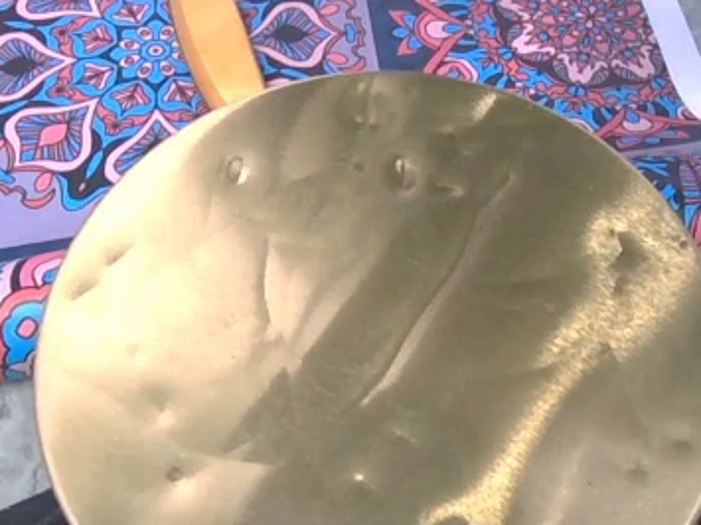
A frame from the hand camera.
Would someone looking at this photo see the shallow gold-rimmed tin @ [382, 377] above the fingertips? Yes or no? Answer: Yes
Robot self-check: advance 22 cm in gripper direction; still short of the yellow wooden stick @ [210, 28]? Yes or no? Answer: No
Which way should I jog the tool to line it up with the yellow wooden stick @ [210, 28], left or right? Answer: Left
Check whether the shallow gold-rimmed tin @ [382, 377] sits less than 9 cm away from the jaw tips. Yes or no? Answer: Yes
